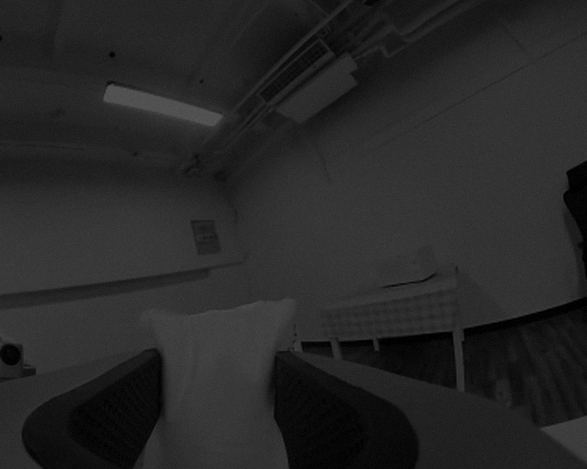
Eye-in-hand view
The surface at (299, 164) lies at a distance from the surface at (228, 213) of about 1.54m.
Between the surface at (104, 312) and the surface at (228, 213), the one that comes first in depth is the surface at (104, 312).
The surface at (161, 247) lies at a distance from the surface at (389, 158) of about 3.01m.
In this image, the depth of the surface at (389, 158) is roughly 2.64m.
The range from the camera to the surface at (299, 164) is 3.27m.
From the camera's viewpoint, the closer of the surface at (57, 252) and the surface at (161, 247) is the surface at (57, 252).
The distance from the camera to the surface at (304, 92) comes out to 2.39m.
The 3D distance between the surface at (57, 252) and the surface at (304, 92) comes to 3.27m.
